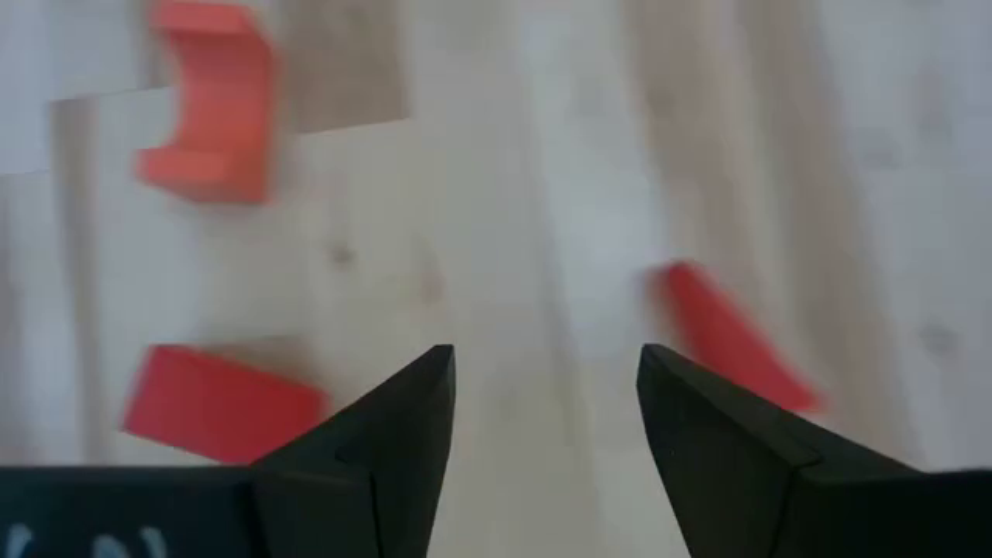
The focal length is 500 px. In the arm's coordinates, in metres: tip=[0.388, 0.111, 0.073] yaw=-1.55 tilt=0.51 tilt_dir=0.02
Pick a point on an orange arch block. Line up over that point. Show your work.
Orange arch block: at (208, 168)
Spot straight below the gripper: (533, 364)
Error right in the image ~ -0.104 m
Error up in the image ~ 0.061 m
Image right, in the arm's axes = (cos(yaw), sin(yaw)) = (cos(-1.55), sin(-1.55)) = (0.021, -1.000)
Image up, in the arm's axes = (-sin(yaw), cos(yaw)) = (1.000, 0.021)
Move = error right * image right + error up * image up = -0.104 * (0.021, -1.000) + 0.061 * (1.000, 0.021) = (0.059, 0.105) m
Target = tip + move = (0.388, 0.111) + (0.059, 0.105) = (0.447, 0.216) m
Distance to move = sqrt(0.059**2 + 0.105**2) = 0.120 m
Lined up to begin with (within 0.02 m)? 0.120 >= 0.02, so no
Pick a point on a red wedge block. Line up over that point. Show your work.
Red wedge block: at (732, 349)
Spot straight below the gripper: (533, 364)
Error right in the image ~ 0.067 m
Error up in the image ~ 0.005 m
Image right, in the arm's axes = (cos(yaw), sin(yaw)) = (cos(-1.55), sin(-1.55)) = (0.021, -1.000)
Image up, in the arm's axes = (-sin(yaw), cos(yaw)) = (1.000, 0.021)
Move = error right * image right + error up * image up = 0.067 * (0.021, -1.000) + 0.005 * (1.000, 0.021) = (0.006, -0.067) m
Target = tip + move = (0.388, 0.111) + (0.006, -0.067) = (0.394, 0.044) m
Distance to move = sqrt(0.006**2 + (-0.067)**2) = 0.067 m
Lined up to begin with (within 0.02 m)? 0.067 >= 0.02, so no
